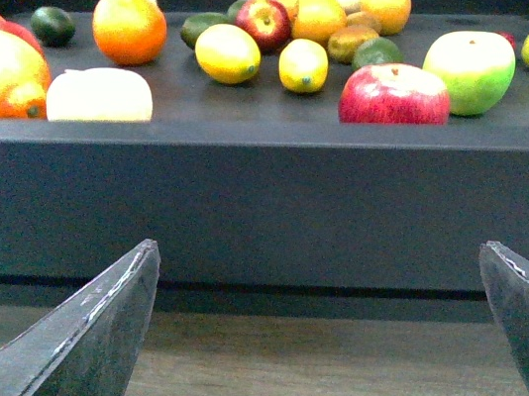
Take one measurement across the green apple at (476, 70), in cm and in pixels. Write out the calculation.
Physical span ≈ 8.3 cm
Edge pixels: (451, 32), (497, 103)
Span in the image = √((497 − 451)² + (103 − 32)²) = 85 px
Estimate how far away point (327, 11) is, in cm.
54.9
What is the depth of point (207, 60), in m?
0.448
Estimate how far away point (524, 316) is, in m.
0.084
